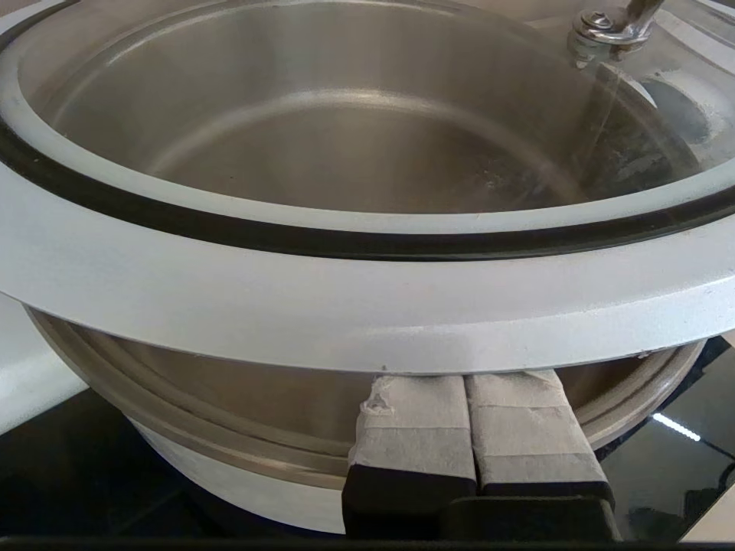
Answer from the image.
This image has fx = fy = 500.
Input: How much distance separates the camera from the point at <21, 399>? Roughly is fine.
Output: 18 cm
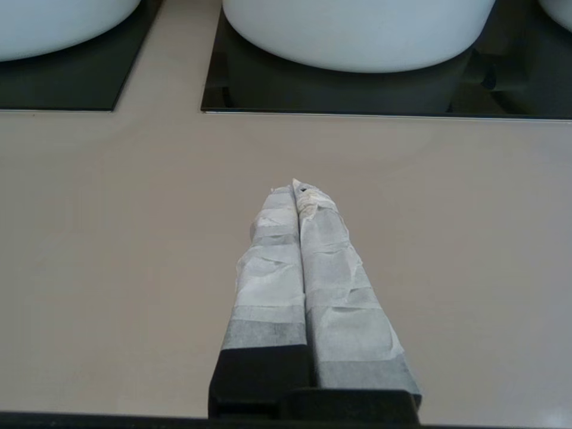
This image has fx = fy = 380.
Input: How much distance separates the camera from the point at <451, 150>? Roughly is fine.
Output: 33 cm
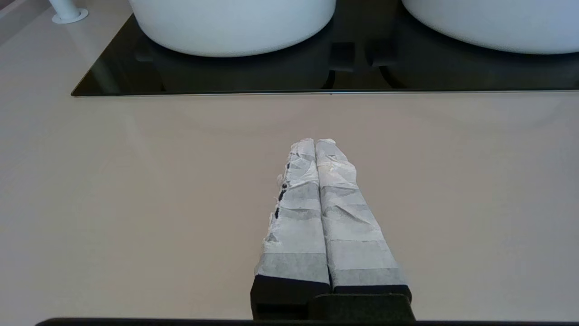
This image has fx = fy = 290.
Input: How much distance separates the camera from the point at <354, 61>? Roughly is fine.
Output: 40 cm
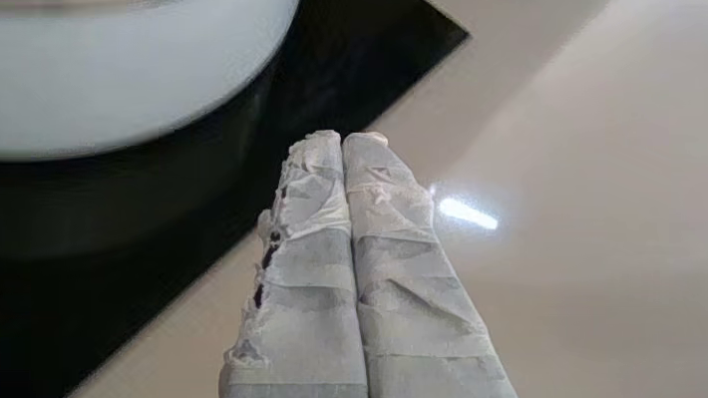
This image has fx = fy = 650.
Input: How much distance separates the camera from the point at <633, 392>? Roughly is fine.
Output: 35 cm
